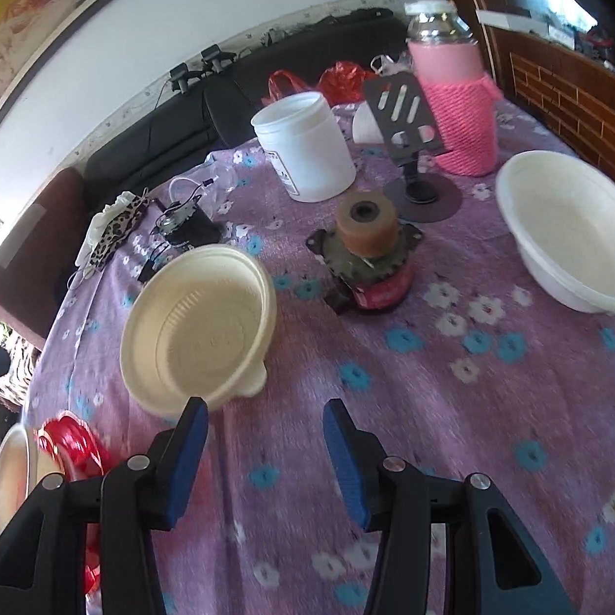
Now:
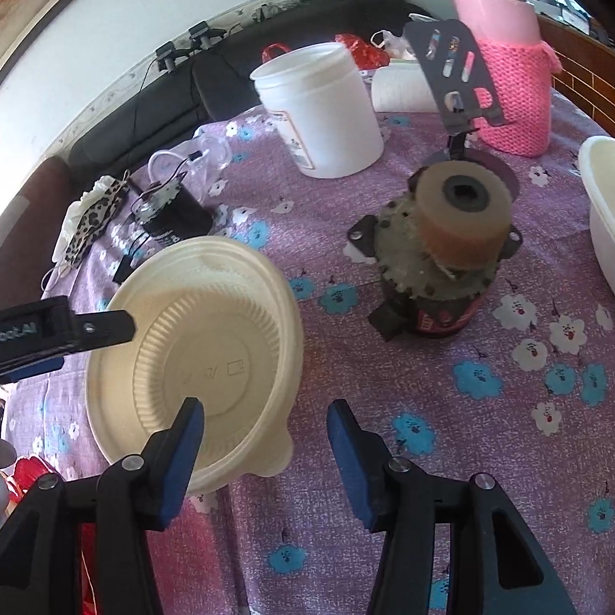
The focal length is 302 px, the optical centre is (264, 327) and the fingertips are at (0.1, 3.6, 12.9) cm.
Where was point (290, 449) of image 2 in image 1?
[263, 374]
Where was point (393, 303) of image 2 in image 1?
[339, 287]
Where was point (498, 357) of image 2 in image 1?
[423, 326]
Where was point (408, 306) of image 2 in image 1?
[345, 286]
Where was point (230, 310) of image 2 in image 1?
[230, 297]
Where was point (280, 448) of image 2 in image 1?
[257, 375]
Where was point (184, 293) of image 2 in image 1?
[196, 287]
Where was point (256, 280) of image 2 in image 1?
[249, 276]
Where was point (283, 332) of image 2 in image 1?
[263, 309]
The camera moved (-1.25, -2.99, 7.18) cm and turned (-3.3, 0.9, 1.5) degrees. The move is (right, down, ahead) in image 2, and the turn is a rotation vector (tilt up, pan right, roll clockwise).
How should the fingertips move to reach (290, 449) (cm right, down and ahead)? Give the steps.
In image 1: (263, 374)
Lens distortion: small
Corrected for the turn = (263, 374) rotated by (3.3, -0.9, -1.5) degrees = (259, 356)
Parallax in y = 356 − 449 = -93 px
Pixels from centre = 356 − 327 = 29 px
Depth = (focal length × move down − pixels from centre × move ahead) ÷ parallax = (302 × (-2.99) − 29 × 7.18) ÷ (-93) = (-902.98 − 208.22) ÷ (-93) = -1111.2 ÷ (-93) = 11.9 cm
Right of the camera ≈ 1.1 cm
Down from the camera ≈ 5.1 cm
Offset = (right, down, depth) − fingertips = (1.1, 5.1, 11.9) − (0.1, 3.6, 12.9) = (1.0, 1.5, -1.0) cm
Would the fingertips close on that exact spot? maybe
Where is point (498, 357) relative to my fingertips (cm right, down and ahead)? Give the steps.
In image 1: (423, 326)
Lens distortion: too large to triangulate
Estimated depth ≈ 11.9 cm
Right of the camera ≈ 12.0 cm
Down from the camera ≈ 1.5 cm
Offset = (right, down, depth) − fingertips = (12.0, 1.5, 11.9) − (0.1, 3.6, 12.9) = (11.9, -2.1, -1.0) cm
Would the fingertips close on that exact spot? no
